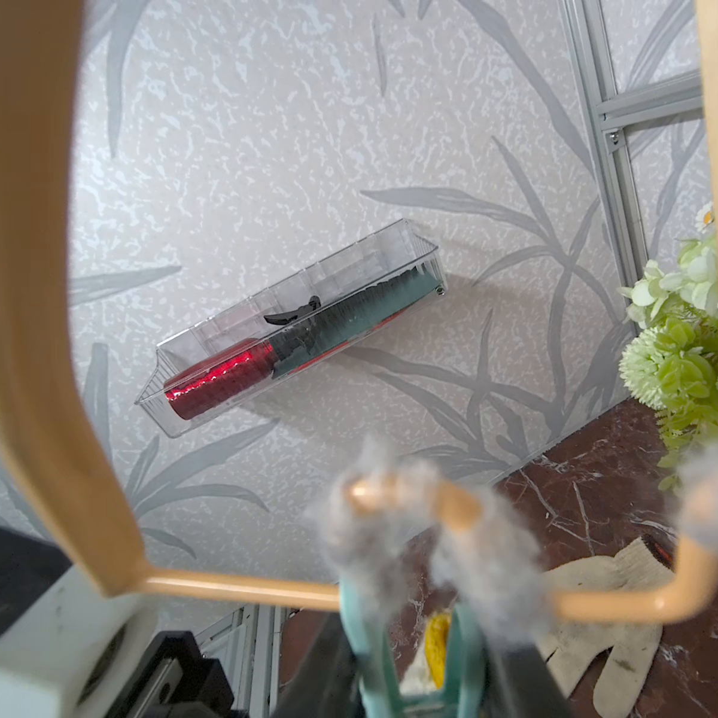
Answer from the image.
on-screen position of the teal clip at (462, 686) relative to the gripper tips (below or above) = below
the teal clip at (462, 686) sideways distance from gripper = right: 0.7 cm
